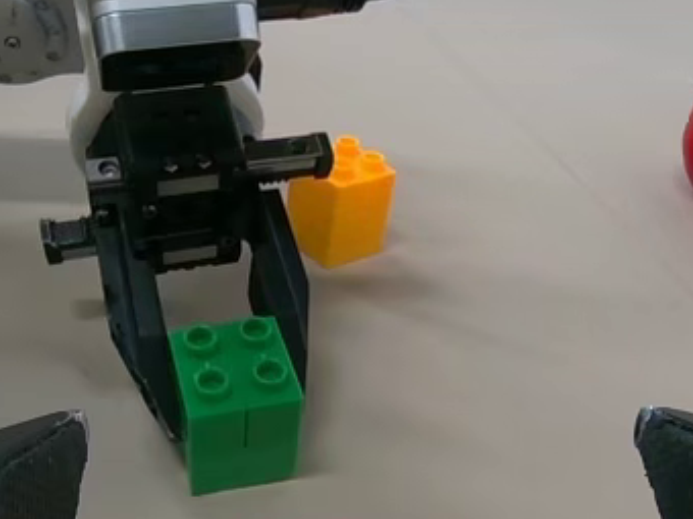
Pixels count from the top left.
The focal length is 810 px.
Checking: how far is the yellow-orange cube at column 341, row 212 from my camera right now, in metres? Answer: 0.322 metres
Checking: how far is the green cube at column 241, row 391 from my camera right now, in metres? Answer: 0.224 metres
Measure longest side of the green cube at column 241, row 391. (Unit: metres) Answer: 0.049 metres
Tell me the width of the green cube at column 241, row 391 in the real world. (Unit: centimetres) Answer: 3.3 centimetres
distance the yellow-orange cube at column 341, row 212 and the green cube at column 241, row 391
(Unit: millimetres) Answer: 123 millimetres
